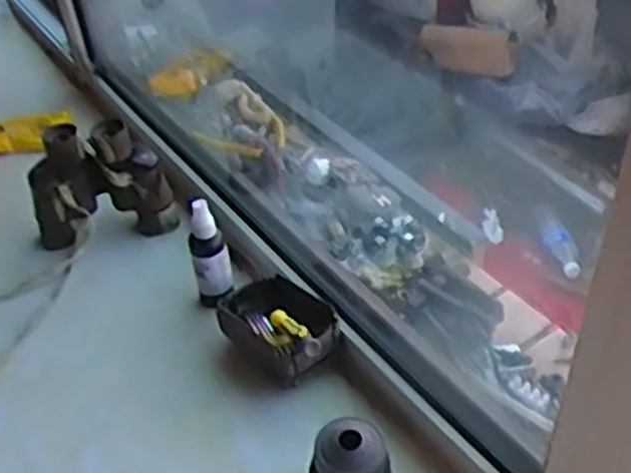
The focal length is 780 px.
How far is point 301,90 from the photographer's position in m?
1.080

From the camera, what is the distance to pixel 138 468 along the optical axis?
700mm

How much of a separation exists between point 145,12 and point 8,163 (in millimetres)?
522

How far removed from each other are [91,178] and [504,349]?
0.509 metres

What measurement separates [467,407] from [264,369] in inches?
7.58

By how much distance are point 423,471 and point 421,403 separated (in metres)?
0.068

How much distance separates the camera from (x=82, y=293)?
2.955 feet

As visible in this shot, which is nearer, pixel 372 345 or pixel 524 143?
pixel 372 345

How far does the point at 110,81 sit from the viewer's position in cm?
118.2

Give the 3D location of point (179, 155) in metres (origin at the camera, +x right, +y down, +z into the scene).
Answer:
(-0.181, -0.107, 1.044)

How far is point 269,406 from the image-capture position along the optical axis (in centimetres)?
75.4

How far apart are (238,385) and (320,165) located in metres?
0.308

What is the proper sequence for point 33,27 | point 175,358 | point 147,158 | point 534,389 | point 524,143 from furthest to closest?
point 524,143, point 33,27, point 147,158, point 175,358, point 534,389

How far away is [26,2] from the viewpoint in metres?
1.592

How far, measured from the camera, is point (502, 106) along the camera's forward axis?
1802mm

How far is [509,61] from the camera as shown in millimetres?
1879

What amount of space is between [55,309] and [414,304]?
0.399 metres

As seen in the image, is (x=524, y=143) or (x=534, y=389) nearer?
(x=534, y=389)

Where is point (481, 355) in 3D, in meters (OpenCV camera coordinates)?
(0.156, 0.112, 0.734)

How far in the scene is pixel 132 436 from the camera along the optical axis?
0.738m

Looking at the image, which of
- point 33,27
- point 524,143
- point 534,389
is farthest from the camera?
point 524,143

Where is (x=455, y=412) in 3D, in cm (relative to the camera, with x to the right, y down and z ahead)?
(13.0, 16.4, 72.5)
